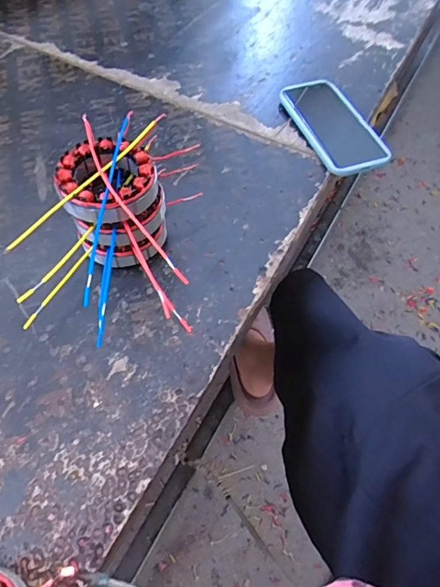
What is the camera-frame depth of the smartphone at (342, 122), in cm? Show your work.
Opposite edges: (301, 83), (366, 170)
Physical span across the line of sight ≈ 14.5 cm
Span in pixels = √((366 - 301)² + (170 - 83)²) = 109 px
Focal length ≈ 420 px
Depth = focal length · physical span / span in pixels = 420 · 14.5 / 109 = 55.9 cm
